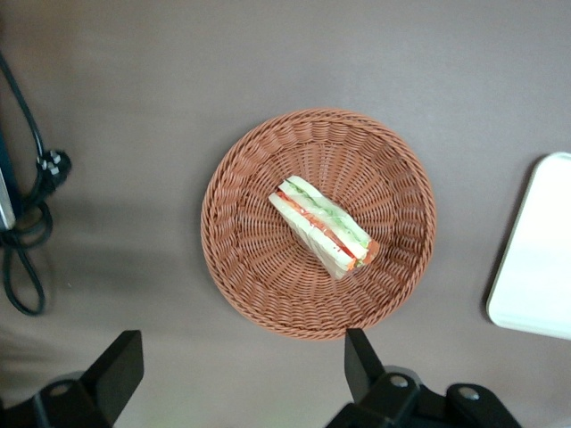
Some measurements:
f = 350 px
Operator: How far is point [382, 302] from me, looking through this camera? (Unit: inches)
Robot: 18.2 in
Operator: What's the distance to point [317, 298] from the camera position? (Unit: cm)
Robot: 48.5 cm
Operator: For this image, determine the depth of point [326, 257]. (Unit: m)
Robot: 0.400 m
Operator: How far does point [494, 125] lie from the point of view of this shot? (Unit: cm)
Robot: 47.0 cm
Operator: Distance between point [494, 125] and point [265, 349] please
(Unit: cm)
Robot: 45.5 cm
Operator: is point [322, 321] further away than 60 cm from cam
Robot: nope
